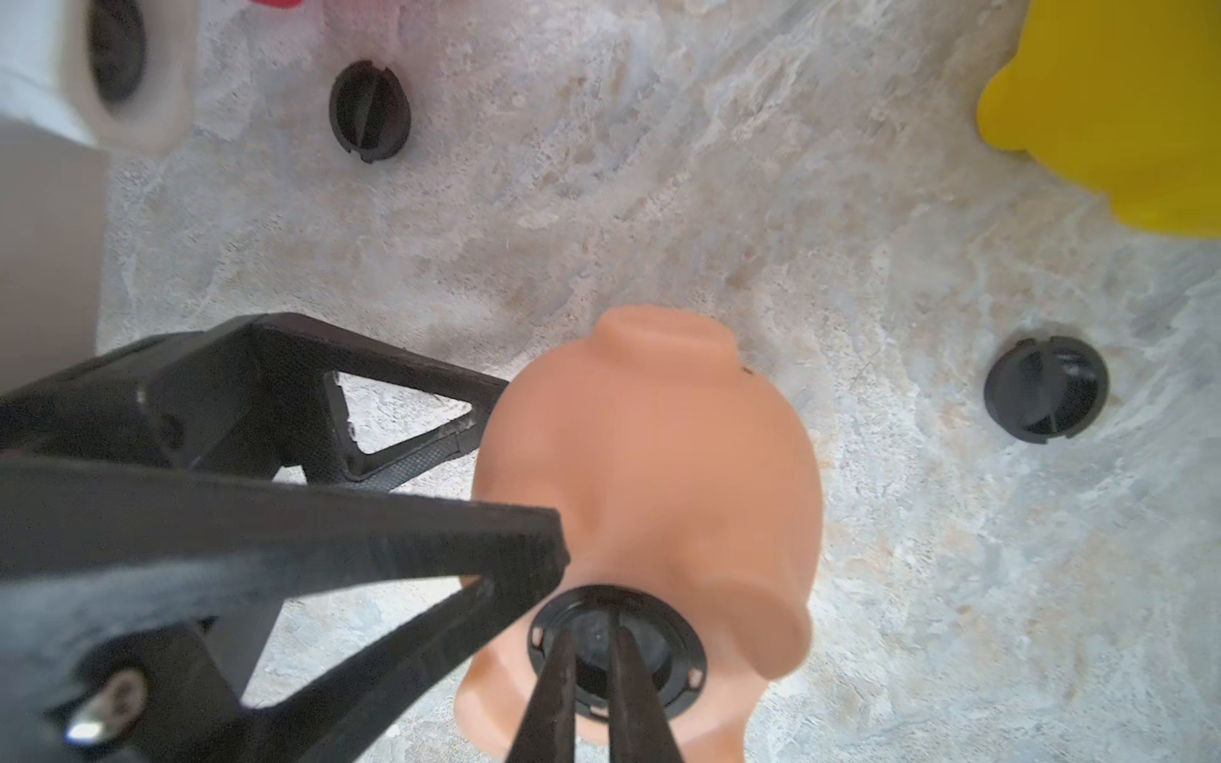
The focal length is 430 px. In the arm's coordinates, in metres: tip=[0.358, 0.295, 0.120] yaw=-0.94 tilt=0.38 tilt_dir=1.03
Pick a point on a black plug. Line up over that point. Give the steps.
Black plug: pixel (671, 652)
Spot straight below the gripper: (595, 639)
Offset right in the image ~ 0.017 m
Offset up in the image ~ -0.002 m
Image right, in the arm's axes = (cos(yaw), sin(yaw)) = (cos(-0.94), sin(-0.94)) = (0.590, -0.808)
Image up, in the arm's axes = (-sin(yaw), cos(yaw)) = (0.808, 0.590)
Move = offset right * image right + offset up * image up = 0.017 * (0.590, -0.808) + (-0.002) * (0.808, 0.590) = (0.008, -0.015) m
Target = tip + move = (0.358, 0.295) + (0.008, -0.015) = (0.366, 0.280) m
Length of the move = sqrt(0.008**2 + (-0.015)**2) = 0.017 m
Lined up already (within 0.02 m)? 0.017 < 0.02, so yes
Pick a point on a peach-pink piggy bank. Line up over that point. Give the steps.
Peach-pink piggy bank: pixel (662, 429)
Spot straight below the gripper: (595, 639)
Offset right in the image ~ 0.014 m
Offset up in the image ~ 0.045 m
Image right, in the arm's axes = (cos(yaw), sin(yaw)) = (cos(-0.94), sin(-0.94)) = (0.590, -0.808)
Image up, in the arm's axes = (-sin(yaw), cos(yaw)) = (0.808, 0.590)
Move = offset right * image right + offset up * image up = 0.014 * (0.590, -0.808) + 0.045 * (0.808, 0.590) = (0.045, 0.015) m
Target = tip + move = (0.358, 0.295) + (0.045, 0.015) = (0.403, 0.310) m
Length of the move = sqrt(0.045**2 + 0.015**2) = 0.047 m
Lined up already (within 0.02 m)? 0.047 >= 0.02, so no
